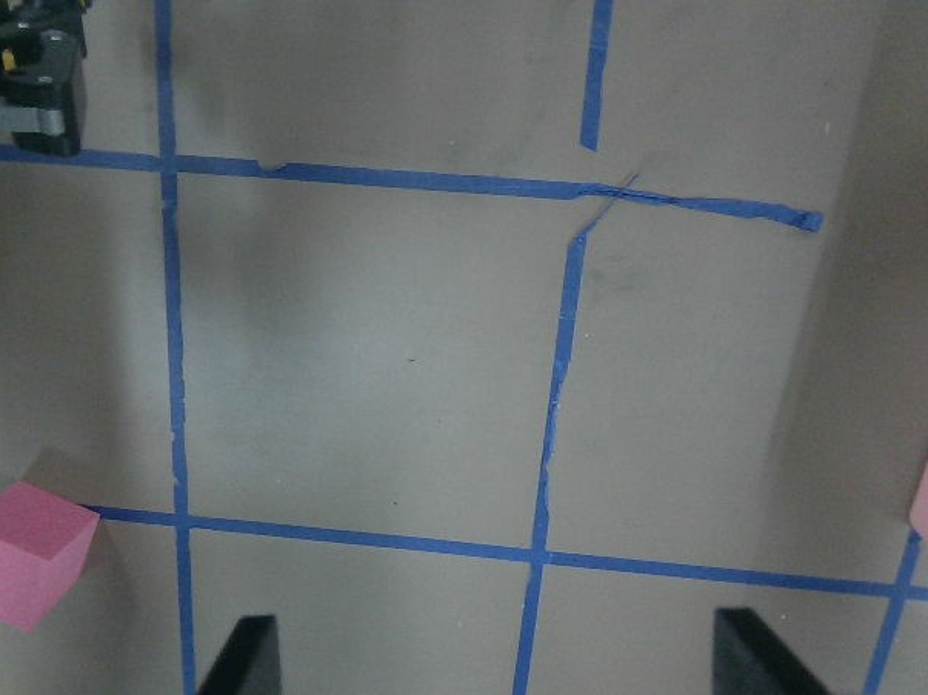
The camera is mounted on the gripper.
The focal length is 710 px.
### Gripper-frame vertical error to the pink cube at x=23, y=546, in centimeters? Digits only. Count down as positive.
7.7

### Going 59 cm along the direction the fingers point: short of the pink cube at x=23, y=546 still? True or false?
false

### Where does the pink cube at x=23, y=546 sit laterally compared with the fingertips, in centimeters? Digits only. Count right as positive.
-26.7

